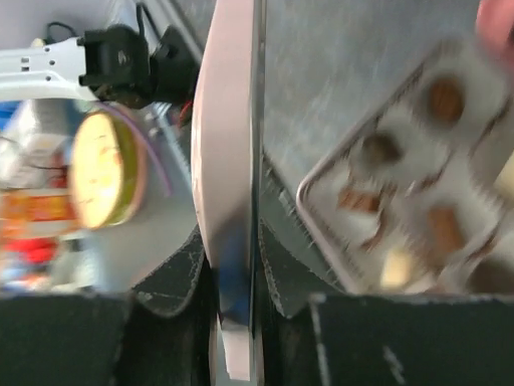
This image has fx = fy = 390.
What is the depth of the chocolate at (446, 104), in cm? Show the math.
True size ≈ 3.6 cm
Edges: (446, 75), (446, 123)
Apparent size = 123 - 75 = 48 px
Depth = focal length * true size / apparent size = 390 * 3.6 / 48 = 29.2 cm
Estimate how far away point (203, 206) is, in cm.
7.6
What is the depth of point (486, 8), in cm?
28.8
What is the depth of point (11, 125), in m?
0.818
